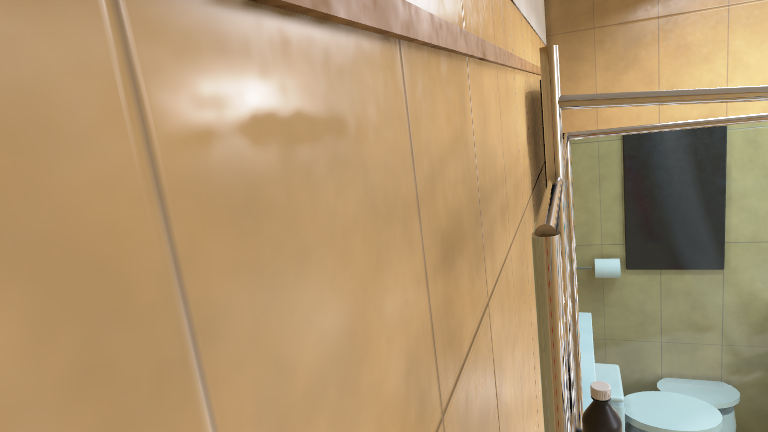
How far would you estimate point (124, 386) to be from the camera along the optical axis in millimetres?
164

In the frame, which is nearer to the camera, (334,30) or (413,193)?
(334,30)

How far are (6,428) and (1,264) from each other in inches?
1.71

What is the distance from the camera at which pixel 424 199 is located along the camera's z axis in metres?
0.487

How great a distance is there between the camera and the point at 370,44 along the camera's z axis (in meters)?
0.374

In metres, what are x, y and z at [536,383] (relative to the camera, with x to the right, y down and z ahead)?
(0.454, 0.499, 1.461)

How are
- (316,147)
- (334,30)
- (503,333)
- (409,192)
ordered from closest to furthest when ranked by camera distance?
(316,147) → (334,30) → (409,192) → (503,333)

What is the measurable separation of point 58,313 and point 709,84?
9.838 ft

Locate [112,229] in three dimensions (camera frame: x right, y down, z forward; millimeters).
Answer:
(-90, 4, 162)

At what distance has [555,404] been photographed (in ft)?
1.712

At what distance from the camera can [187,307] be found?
0.627 ft

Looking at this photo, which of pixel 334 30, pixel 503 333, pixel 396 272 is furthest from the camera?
pixel 503 333

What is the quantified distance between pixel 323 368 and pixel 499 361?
0.645 m

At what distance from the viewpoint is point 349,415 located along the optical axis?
0.316 meters

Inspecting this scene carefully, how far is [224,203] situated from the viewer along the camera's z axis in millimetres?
213

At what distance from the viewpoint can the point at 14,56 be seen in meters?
0.136

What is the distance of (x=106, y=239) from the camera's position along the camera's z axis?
0.524ft

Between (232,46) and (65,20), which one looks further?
(232,46)

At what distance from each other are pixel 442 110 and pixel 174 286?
17.13 inches

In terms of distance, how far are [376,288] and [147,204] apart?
0.214m

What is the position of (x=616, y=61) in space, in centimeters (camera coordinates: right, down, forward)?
(123.4, -82.0, 260.3)

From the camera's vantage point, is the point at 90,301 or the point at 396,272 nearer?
the point at 90,301

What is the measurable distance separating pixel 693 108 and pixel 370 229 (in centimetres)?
276.1
